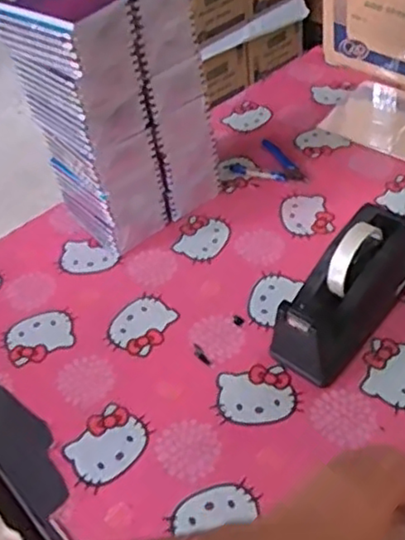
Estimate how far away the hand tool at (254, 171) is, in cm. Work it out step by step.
Opposite edges: (222, 171), (304, 175)
Real size across the line of sight ≈ 12.3 cm
Size in pixels = √((304 - 222)² + (175 - 171)²) = 82 px
Focal length ≈ 650 px
Distance = focal length × real size / size in pixels = 650 × 12.3 / 82 = 97.5 cm
